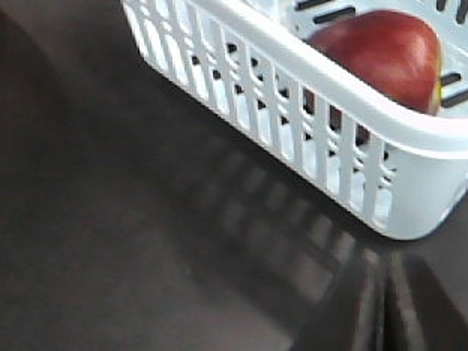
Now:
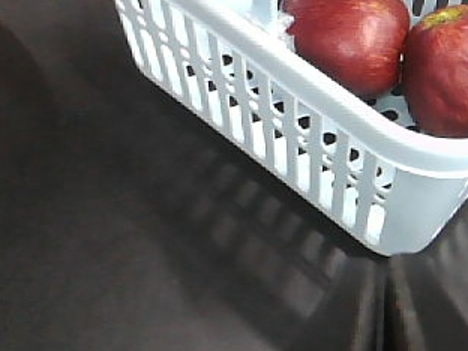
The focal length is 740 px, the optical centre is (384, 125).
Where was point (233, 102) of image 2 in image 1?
[238, 90]
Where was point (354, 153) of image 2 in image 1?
[360, 137]
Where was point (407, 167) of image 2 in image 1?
[414, 149]
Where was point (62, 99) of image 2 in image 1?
[71, 92]
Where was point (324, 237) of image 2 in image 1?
[332, 222]
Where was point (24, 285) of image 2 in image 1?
[38, 276]
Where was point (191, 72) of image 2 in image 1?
[196, 61]
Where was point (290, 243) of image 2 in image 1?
[298, 229]
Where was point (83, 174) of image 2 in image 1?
[93, 166]
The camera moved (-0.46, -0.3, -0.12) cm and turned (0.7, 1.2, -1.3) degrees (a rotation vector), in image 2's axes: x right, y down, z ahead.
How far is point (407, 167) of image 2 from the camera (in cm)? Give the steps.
Same point in image 1: (414, 149)
Lens distortion: small
Without the rotation = (414, 149) rotated by (-0.7, -1.2, 1.3) degrees = (398, 159)
Disparity in x = 398 - 407 = -9 px, too small to triangulate
Depth ~ 29.9 cm
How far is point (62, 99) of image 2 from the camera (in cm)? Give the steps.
Same point in image 1: (71, 92)
Lens distortion: small
Without the rotation = (71, 92) rotated by (-0.7, -1.2, 1.3) degrees = (53, 93)
Disparity in x = 53 - 62 = -9 px, too small to triangulate
Depth ~ 45.8 cm
